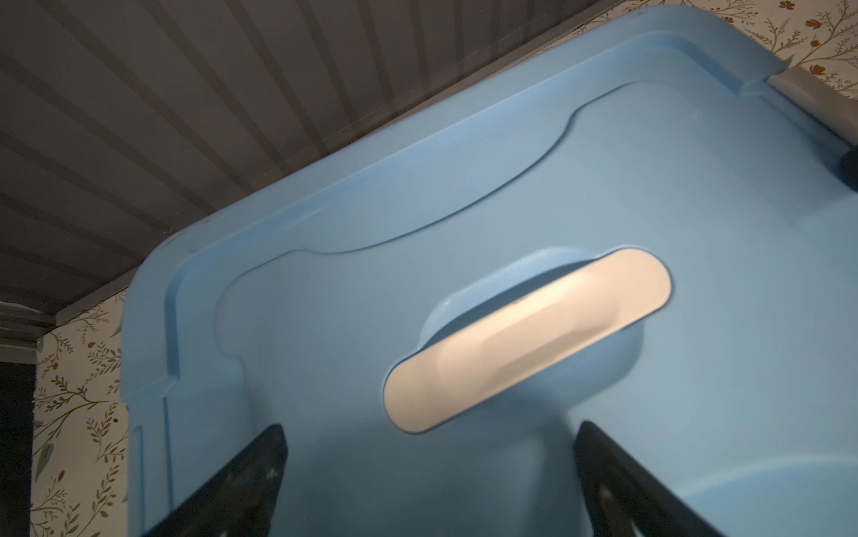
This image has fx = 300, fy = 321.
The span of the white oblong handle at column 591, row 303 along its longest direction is 11.7cm.
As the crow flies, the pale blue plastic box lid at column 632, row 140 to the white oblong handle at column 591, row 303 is 7.8cm.
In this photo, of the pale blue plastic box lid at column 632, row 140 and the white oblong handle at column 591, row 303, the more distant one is the pale blue plastic box lid.
